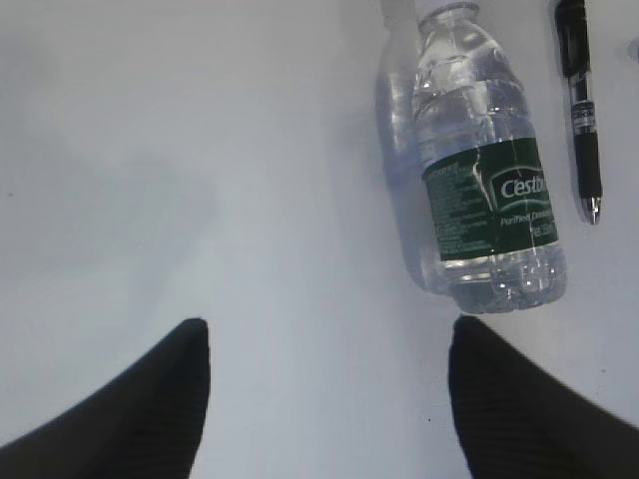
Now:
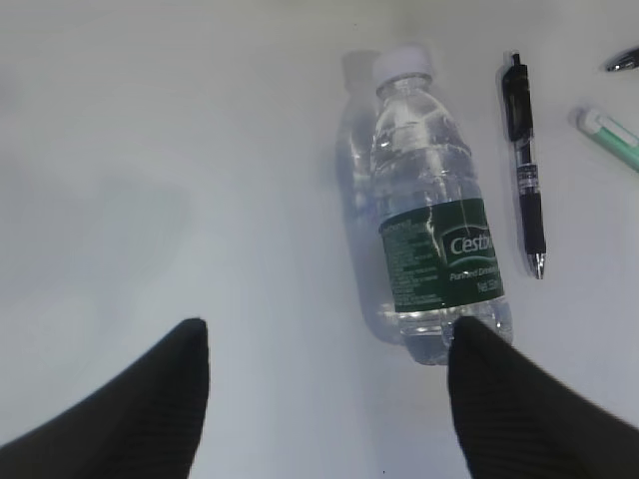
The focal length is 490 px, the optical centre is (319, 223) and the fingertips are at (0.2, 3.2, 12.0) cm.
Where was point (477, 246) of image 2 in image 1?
[530, 189]
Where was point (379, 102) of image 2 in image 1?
[422, 37]
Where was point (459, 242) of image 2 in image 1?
[511, 185]
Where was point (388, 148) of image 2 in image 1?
[432, 88]
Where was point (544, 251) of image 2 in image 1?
[600, 196]
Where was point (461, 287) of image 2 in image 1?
[512, 233]
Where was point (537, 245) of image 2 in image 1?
[593, 189]
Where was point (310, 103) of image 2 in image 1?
[347, 44]
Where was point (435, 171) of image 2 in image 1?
[483, 110]
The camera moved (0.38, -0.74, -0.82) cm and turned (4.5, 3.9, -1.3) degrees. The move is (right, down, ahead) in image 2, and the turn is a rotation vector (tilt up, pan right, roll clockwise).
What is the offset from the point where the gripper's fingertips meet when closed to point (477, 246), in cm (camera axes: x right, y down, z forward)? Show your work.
In image 1: (530, 189)
Lens distortion: small, but the parallax is too slight for a reliable depth
Depth by eye ~ 25.7 cm
Right of the camera = (x - centre x) * depth / focal length = (477 - 319) * 25.7 / 490 = 8.3 cm
Down from the camera = (y - centre y) * depth / focal length = (246 - 223) * 25.7 / 490 = 1.2 cm
From the fingertips = (right, down, depth) - fingertips = (8.3, 1.2, 25.7) - (0.2, 3.2, 12.0) = (8.1, -2.0, 13.7) cm
Between the fingers? no
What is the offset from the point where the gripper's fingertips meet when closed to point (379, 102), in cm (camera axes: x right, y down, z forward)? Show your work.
In image 1: (422, 37)
Lens distortion: small, but the parallax is too slight for a reliable depth
Depth by eye ~ 30.6 cm
Right of the camera = (x - centre x) * depth / focal length = (379 - 319) * 30.6 / 490 = 3.7 cm
Down from the camera = (y - centre y) * depth / focal length = (102 - 223) * 30.6 / 490 = -7.6 cm
From the fingertips = (right, down, depth) - fingertips = (3.7, -7.6, 30.6) - (0.2, 3.2, 12.0) = (3.5, -10.8, 18.6) cm
Between the fingers? no
